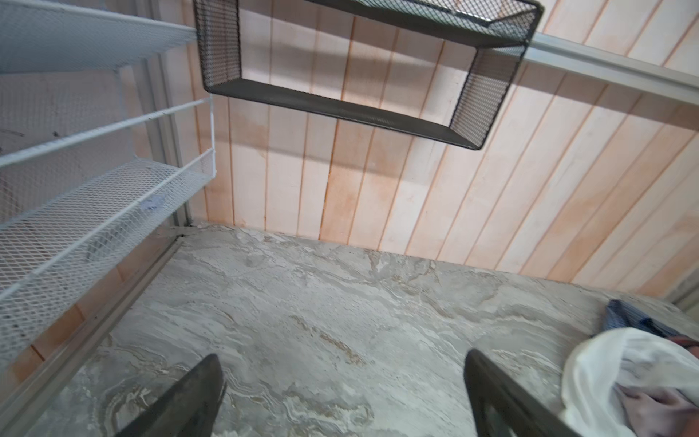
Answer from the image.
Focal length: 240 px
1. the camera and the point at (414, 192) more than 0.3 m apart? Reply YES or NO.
YES
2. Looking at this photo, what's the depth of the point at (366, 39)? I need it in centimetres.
36.2 cm
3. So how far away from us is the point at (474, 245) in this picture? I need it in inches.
21.3 in
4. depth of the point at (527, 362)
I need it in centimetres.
37.5 cm
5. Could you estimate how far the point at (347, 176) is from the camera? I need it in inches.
18.3 in
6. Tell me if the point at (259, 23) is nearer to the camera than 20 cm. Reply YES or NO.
NO
